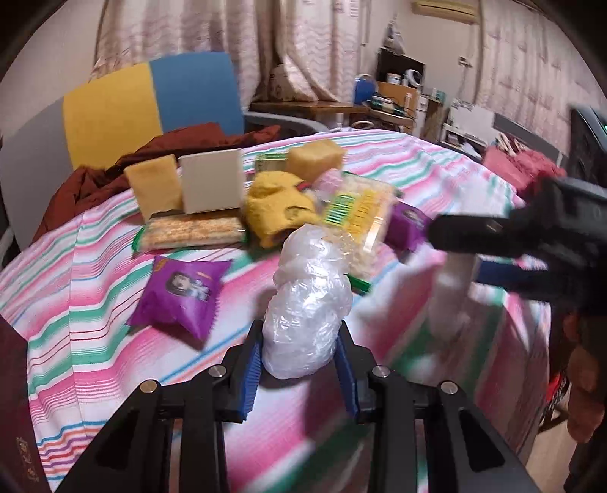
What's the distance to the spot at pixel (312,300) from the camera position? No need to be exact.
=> 4 in from the camera.
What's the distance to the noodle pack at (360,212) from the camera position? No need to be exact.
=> 7 in from the camera.
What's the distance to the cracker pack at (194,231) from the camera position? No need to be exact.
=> 7 in from the camera.
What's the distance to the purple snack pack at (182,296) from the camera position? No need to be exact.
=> 5 in from the camera.
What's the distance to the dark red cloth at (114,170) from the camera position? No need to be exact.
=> 15 in from the camera.
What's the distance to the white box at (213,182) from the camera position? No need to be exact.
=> 7 in from the camera.
